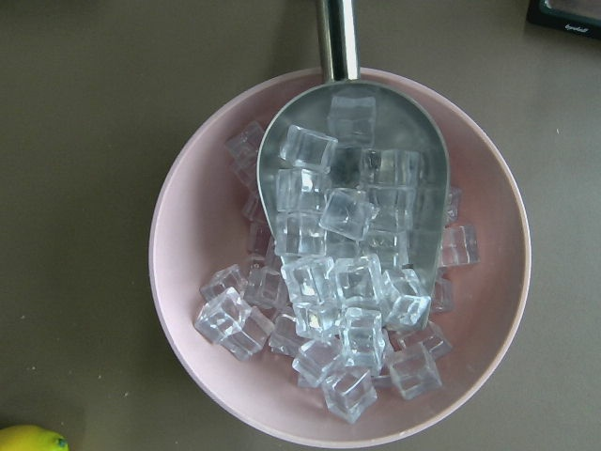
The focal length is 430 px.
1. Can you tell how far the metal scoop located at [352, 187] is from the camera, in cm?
23.9 cm
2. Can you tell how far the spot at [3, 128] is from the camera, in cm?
32.9 cm
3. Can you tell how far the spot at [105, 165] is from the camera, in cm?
32.7 cm
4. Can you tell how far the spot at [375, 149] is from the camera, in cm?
23.4 cm
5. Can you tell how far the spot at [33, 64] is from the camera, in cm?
32.8 cm
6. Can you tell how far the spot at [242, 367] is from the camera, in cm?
26.2 cm
